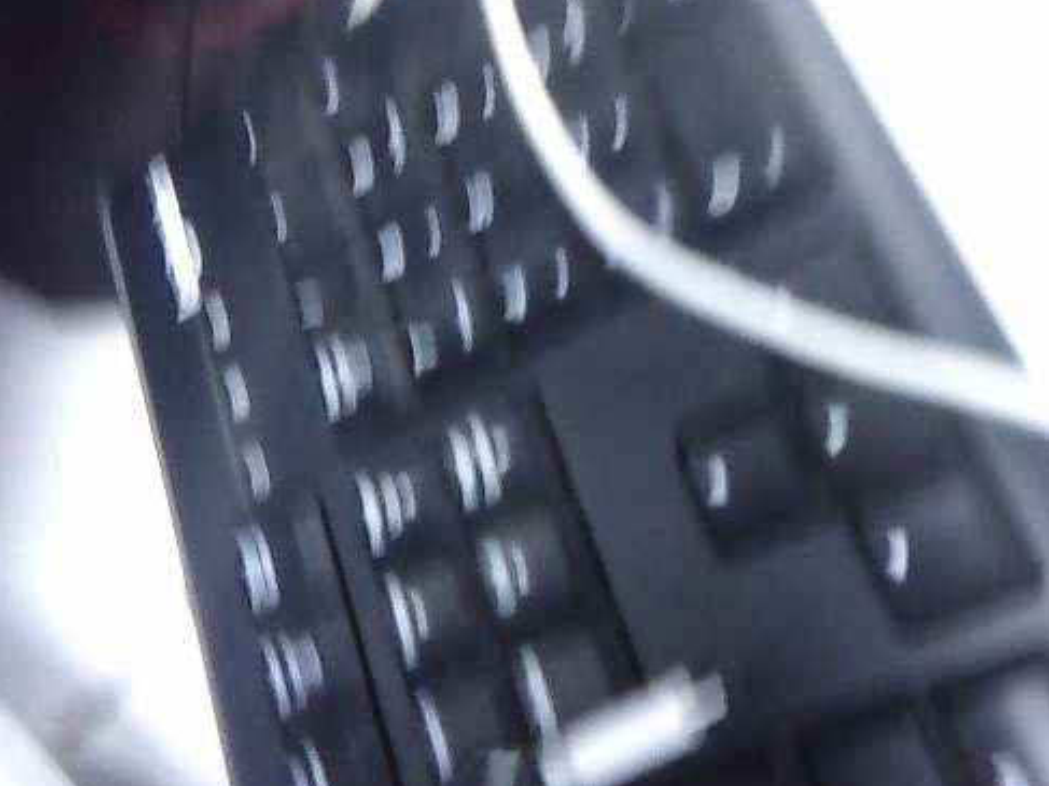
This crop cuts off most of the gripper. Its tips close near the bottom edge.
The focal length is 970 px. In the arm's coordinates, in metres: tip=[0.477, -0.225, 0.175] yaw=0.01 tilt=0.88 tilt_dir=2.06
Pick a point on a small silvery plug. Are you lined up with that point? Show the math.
Small silvery plug: at (632, 733)
Spot straight below the gripper: (711, 719)
Gap right in the image ≈ -0.011 m
Gap up in the image ≈ -0.002 m
Image right, in the arm's axes = (cos(yaw), sin(yaw)) = (cos(0.01), sin(0.01)) = (1.000, 0.010)
Image up, in the arm's axes = (-sin(yaw), cos(yaw)) = (-0.010, 1.000)
Move = gap right * image right + gap up * image up = -0.011 * (1.000, 0.010) + (-0.002) * (-0.010, 1.000) = (-0.011, -0.002) m
Goal = tip + move = (0.477, -0.225) + (-0.011, -0.002) = (0.466, -0.227) m
Distance to move = sqrt((-0.011)^2 + (-0.002)^2) = 0.011 m
Lined up (within 0.02 m)? 0.011 < 0.02, so yes
